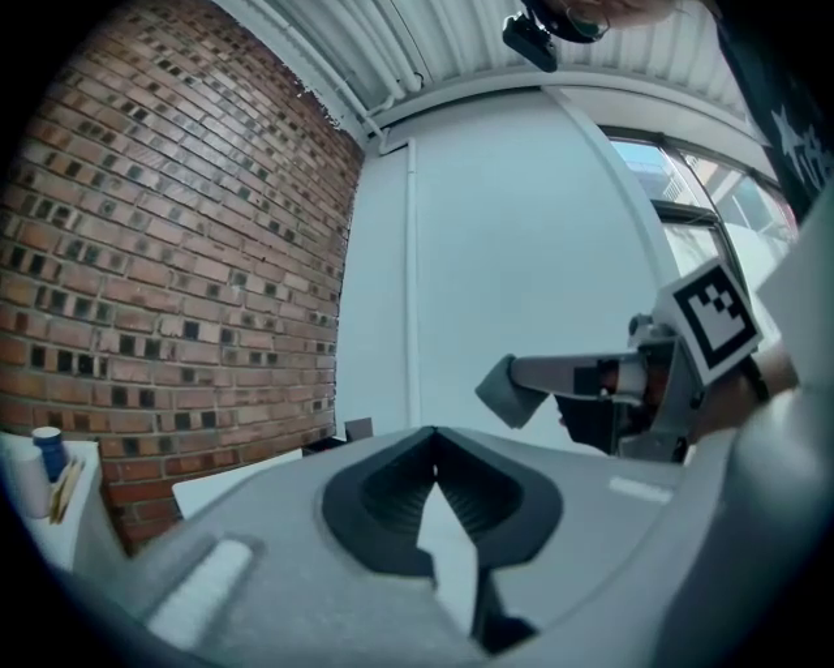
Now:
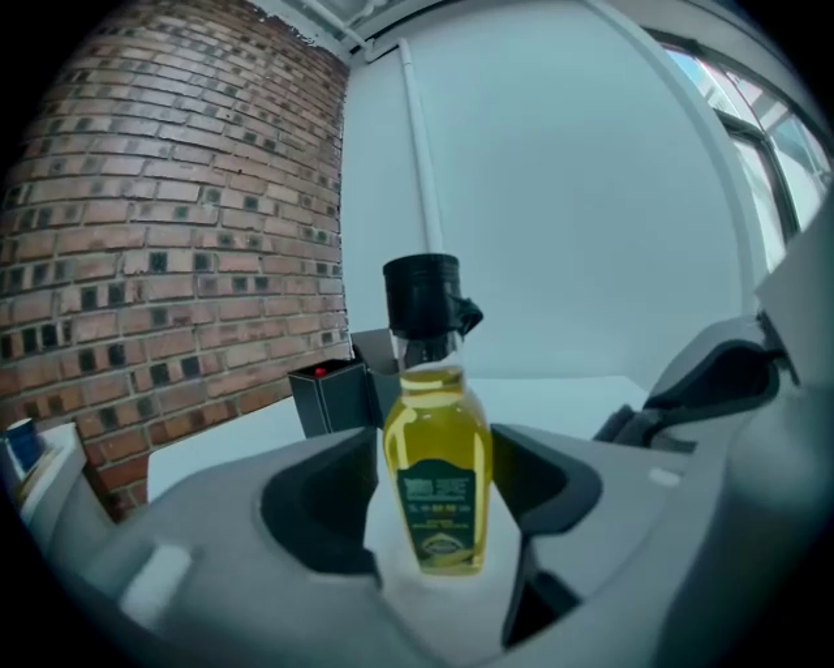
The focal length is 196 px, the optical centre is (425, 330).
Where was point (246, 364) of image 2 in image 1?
[253, 422]
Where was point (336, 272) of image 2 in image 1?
[331, 350]
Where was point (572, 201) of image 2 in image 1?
[517, 326]
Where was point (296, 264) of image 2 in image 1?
[301, 343]
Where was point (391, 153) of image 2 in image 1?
[388, 260]
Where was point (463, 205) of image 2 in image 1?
[436, 320]
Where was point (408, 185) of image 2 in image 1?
[397, 294]
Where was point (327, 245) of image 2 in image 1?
[327, 327]
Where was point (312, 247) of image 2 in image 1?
[314, 329]
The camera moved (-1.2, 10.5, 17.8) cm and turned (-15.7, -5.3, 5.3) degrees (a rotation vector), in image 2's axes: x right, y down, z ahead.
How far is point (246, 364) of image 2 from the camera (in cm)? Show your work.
Same point in image 1: (253, 422)
Lens distortion: too large to triangulate
Depth by eye ≈ 39.1 cm
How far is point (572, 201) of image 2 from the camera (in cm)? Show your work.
Same point in image 1: (517, 326)
Lens distortion: too large to triangulate
Depth by eye ≈ 33.8 cm
